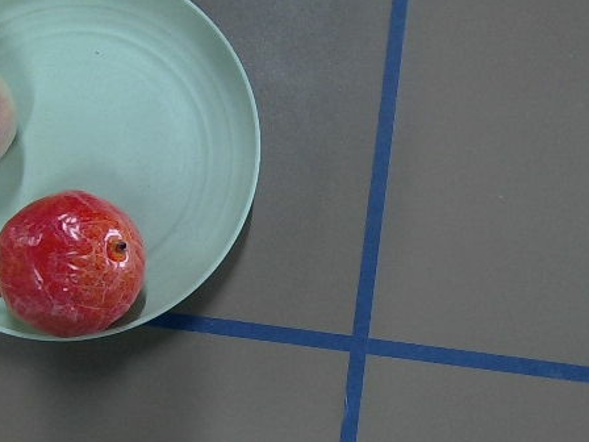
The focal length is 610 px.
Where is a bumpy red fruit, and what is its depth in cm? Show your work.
Position in the image: (67, 265)
Endpoints: (7, 222), (132, 306)
Span in pixels = √((132 - 7)² + (306 - 222)²) = 151 px
Real span ≈ 7.8 cm
Depth = focal length × real span / span in pixels = 610 × 7.8 / 151 = 31.5 cm
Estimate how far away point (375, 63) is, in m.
0.399
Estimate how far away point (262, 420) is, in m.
0.379
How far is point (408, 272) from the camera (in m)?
0.388
